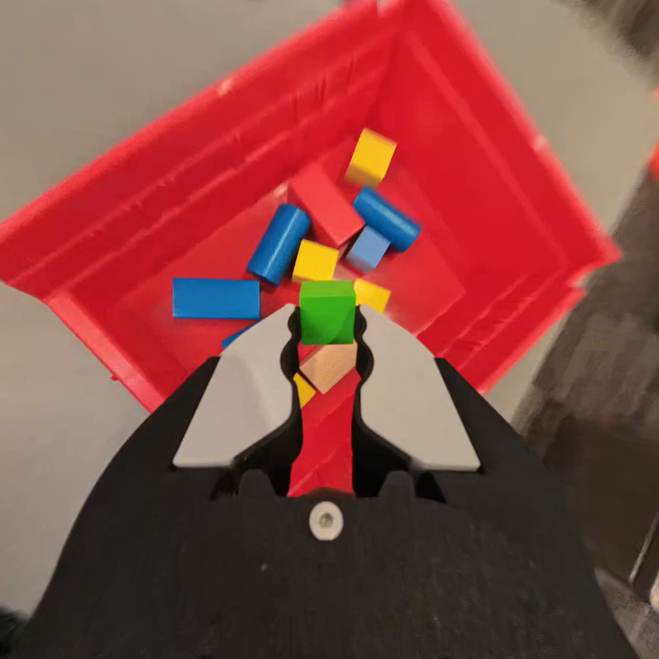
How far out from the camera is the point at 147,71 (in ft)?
0.740

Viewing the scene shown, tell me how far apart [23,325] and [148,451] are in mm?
242

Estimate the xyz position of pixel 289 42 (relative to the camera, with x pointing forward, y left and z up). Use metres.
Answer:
(0.145, 0.021, 0.150)

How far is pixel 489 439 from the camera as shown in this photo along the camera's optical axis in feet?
0.222

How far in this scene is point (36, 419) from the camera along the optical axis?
8.34 inches

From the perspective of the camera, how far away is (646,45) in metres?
1.172

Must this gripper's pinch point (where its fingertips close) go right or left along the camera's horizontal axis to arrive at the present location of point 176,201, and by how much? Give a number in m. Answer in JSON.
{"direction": "left", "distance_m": 0.096}

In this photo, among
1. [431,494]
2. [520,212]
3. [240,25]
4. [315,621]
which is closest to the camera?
[315,621]

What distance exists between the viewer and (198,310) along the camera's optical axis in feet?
0.659

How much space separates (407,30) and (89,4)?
25.1 cm

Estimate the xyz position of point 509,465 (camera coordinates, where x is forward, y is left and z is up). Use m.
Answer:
(0.062, -0.040, -0.031)

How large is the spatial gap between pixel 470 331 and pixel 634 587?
111.2 centimetres

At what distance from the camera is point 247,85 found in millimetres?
145

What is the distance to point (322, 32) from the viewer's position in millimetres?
149

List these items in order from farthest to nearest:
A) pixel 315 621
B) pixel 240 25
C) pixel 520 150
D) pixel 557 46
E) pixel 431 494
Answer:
1. pixel 557 46
2. pixel 240 25
3. pixel 520 150
4. pixel 431 494
5. pixel 315 621

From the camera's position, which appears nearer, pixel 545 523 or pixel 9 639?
pixel 545 523

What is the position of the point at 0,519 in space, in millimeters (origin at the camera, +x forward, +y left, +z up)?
(209, 248, -144)

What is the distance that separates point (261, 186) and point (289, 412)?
20.7 cm

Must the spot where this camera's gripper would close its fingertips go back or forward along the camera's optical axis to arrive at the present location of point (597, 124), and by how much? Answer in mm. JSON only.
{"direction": "forward", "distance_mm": 160}

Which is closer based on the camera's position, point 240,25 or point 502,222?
point 502,222

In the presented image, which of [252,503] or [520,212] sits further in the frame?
[520,212]

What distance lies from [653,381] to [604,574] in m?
0.824

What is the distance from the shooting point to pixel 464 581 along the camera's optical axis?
0.043m

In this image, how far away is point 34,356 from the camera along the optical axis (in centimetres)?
21.1

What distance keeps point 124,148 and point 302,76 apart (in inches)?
4.27

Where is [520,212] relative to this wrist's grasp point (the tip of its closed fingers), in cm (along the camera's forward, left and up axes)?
(5.7, -14.0, 7.5)

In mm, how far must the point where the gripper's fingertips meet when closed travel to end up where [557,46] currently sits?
412
